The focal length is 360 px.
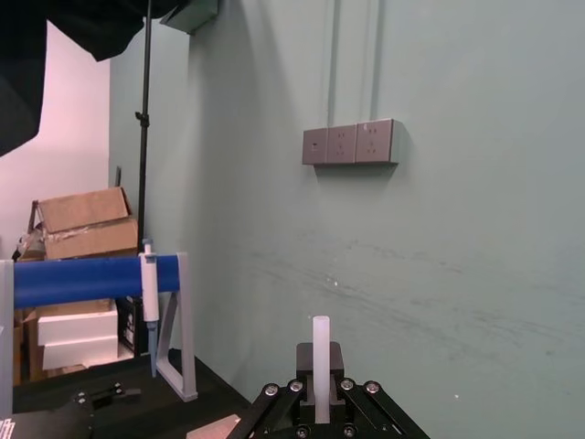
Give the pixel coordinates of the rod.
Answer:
(320, 351)

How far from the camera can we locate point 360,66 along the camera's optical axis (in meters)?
0.815

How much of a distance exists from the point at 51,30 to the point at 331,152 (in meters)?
2.284

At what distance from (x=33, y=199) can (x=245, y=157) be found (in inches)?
70.78

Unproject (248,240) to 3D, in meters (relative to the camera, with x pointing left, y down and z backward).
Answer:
(0.155, 0.048, -1.169)

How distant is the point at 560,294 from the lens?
540mm

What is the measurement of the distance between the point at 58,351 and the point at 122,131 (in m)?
1.306

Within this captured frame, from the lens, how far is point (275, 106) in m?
1.051

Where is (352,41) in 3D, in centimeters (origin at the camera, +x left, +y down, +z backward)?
(-13.1, -42.6, -82.9)

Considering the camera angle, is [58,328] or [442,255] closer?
[442,255]

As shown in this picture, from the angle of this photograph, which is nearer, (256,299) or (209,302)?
(256,299)

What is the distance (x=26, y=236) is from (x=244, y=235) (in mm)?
1440

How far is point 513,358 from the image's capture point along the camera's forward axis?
59.0 cm

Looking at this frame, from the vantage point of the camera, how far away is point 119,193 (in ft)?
5.754

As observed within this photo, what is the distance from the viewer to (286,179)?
1.017m

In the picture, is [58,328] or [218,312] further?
[58,328]

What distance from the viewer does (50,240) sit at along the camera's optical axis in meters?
1.576

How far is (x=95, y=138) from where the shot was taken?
93.01 inches
